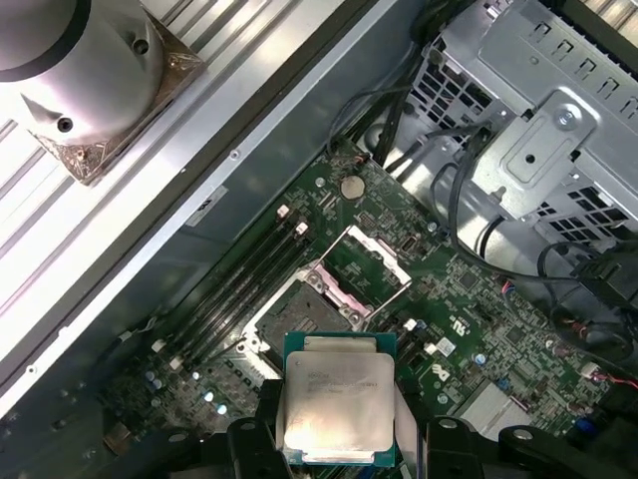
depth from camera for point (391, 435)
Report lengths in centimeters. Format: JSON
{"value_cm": 15.3}
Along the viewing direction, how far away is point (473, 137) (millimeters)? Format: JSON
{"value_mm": 273}
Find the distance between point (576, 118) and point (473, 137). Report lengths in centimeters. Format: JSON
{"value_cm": 6.3}
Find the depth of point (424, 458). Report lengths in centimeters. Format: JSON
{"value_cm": 10.7}
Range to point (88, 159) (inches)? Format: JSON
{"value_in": 13.9}
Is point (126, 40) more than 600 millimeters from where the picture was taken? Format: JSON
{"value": false}
